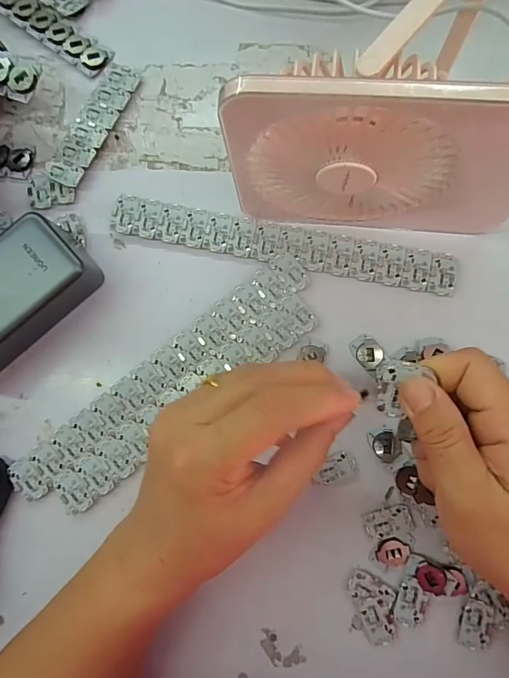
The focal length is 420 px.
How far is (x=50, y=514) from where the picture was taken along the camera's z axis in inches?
11.77

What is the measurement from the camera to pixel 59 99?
0.346 meters

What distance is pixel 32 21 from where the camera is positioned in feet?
1.127

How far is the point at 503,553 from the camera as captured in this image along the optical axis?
18.6cm

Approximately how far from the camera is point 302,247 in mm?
308

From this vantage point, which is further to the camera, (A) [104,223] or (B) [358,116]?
(A) [104,223]

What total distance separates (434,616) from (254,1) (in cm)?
46.9

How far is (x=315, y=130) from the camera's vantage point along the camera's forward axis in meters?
0.234

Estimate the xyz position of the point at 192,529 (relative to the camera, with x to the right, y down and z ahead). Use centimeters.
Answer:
(-2.7, 8.4, 18.6)

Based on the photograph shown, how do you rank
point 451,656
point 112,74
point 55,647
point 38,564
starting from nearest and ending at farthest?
point 55,647 → point 451,656 → point 38,564 → point 112,74

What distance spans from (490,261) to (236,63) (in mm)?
247

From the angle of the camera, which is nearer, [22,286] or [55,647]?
[55,647]

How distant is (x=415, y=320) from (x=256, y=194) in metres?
0.139

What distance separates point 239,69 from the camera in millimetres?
339

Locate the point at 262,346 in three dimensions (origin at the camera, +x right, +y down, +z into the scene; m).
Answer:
(0.006, 0.005, 0.300)

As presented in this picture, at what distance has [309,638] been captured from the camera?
27.9 cm

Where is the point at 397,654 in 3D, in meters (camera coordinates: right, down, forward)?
(0.091, 0.201, 0.270)

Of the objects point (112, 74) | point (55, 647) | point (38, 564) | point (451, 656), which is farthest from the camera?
point (112, 74)

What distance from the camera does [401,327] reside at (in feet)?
0.972

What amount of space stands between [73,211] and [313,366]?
9.14 inches

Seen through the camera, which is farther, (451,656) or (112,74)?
(112,74)

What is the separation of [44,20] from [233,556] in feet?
1.375

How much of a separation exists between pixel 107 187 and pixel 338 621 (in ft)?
1.145
